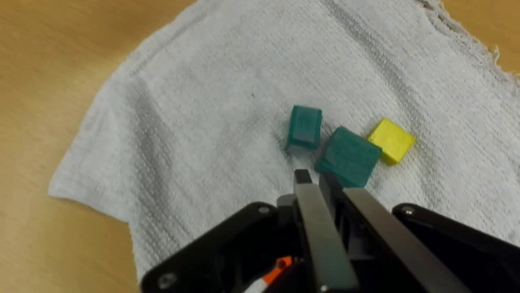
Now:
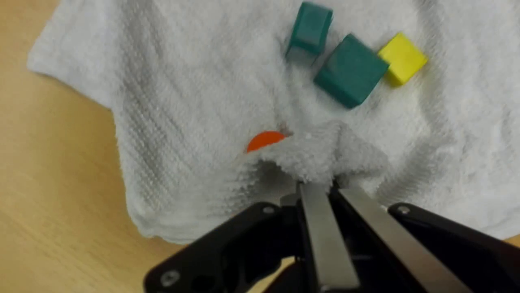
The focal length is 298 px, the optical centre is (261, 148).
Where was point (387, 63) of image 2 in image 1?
[380, 147]
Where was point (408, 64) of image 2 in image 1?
[399, 144]
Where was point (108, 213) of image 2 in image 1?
out of view
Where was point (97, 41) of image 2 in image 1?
[112, 161]
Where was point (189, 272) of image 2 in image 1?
on the gripper
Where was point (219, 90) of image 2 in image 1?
[228, 191]
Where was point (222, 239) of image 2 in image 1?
on the gripper
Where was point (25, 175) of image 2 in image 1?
out of view
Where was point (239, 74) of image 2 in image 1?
[244, 174]
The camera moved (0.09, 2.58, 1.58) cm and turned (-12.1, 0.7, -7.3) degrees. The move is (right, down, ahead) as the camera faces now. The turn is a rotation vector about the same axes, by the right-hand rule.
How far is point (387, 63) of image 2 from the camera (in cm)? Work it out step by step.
Same point in image 1: (380, 147)
Lens distortion: small
Without the rotation = (380, 147) rotated by (12.1, -0.7, 7.3) degrees = (381, 99)
Shift in y = 99 − 63 = 36 px
Pixels from centre = 99 − 148 = -49 px
Depth = (focal length × move down − pixels from centre × move ahead) ÷ shift = (298 × 2.58 − (-49) × 1.58) ÷ 36 = (768.84 − (-77.42)) ÷ 36 = 846.26 ÷ 36 = 23.5 cm
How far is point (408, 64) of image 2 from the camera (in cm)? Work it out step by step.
Same point in image 1: (399, 144)
Lens distortion: small
Without the rotation = (399, 144) rotated by (12.1, -0.7, 7.3) degrees = (401, 98)
Shift in y = 98 − 64 = 34 px
Pixels from centre = 98 − 148 = -50 px
Depth = (focal length × move down − pixels from centre × move ahead) ÷ shift = (298 × 2.58 − (-50) × 1.58) ÷ 34 = (768.84 − (-79)) ÷ 34 = 847.84 ÷ 34 = 24.9 cm
